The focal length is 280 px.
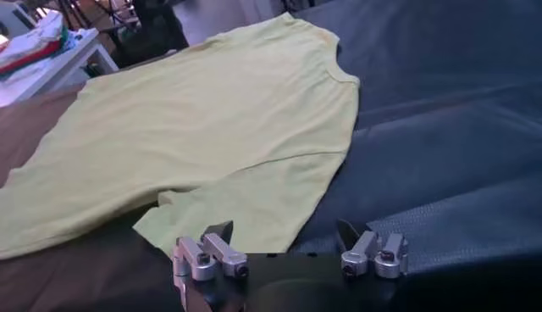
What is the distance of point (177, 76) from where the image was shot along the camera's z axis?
0.584 m

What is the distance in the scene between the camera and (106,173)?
0.417 meters

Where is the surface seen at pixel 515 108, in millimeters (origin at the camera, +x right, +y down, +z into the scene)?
(257, -56, 292)

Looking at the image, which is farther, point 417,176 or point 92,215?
point 92,215

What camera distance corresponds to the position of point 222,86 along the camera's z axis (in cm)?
50.1

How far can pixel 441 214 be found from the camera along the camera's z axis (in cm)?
23.8

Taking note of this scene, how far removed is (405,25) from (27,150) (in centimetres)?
74.3

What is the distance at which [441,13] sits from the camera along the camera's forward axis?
46.3 cm

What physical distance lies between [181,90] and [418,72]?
40.6 cm

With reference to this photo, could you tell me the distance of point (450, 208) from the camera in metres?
0.240

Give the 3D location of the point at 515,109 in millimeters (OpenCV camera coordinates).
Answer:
(256, -54, 290)

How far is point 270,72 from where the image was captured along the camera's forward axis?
484 millimetres

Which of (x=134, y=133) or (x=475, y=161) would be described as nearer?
(x=475, y=161)

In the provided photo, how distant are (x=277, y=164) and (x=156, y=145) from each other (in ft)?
0.698

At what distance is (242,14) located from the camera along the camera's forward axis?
118.9 centimetres

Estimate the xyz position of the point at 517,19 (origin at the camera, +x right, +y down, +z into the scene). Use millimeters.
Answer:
(349, -202, 396)

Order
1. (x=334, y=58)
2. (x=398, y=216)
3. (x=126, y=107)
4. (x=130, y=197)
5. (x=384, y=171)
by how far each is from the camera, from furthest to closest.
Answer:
(x=126, y=107)
(x=334, y=58)
(x=130, y=197)
(x=384, y=171)
(x=398, y=216)

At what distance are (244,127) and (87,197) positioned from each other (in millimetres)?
241

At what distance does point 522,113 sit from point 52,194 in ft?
2.008

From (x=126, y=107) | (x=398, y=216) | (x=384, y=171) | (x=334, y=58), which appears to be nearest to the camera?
(x=398, y=216)

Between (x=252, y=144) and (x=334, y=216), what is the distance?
15.2 centimetres

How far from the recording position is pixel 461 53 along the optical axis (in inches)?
14.87
